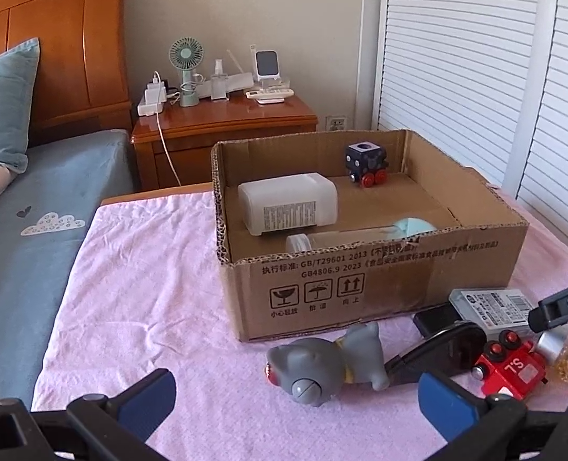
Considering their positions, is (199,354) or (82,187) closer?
(199,354)

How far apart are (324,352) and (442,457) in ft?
0.53

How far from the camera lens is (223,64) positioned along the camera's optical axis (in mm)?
1219

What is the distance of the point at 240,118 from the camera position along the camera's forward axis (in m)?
0.96

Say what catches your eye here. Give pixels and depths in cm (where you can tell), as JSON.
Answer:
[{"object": "red toy car", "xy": [509, 369], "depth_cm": 21.9}, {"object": "wooden nightstand", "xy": [223, 121], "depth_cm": 94.6}, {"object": "open cardboard box", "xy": [369, 289], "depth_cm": 27.8}, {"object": "black round mirror", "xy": [449, 348]}]

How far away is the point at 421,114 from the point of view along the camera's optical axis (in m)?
1.09

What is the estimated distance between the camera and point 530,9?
21.98 inches

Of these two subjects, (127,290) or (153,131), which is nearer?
(127,290)

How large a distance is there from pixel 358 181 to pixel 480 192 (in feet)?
0.52

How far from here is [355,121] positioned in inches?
56.96

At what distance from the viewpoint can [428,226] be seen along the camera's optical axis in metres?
0.34

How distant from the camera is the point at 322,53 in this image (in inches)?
50.57

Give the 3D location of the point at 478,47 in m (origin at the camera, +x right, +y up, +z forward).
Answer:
(0.443, 0.441, 0.761)

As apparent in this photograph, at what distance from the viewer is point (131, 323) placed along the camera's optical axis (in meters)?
0.30

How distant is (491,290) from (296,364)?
7.63 inches

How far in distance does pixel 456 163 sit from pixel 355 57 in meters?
1.09

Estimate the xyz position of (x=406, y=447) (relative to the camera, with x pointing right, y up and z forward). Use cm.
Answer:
(7.7, -13.3, 20.7)
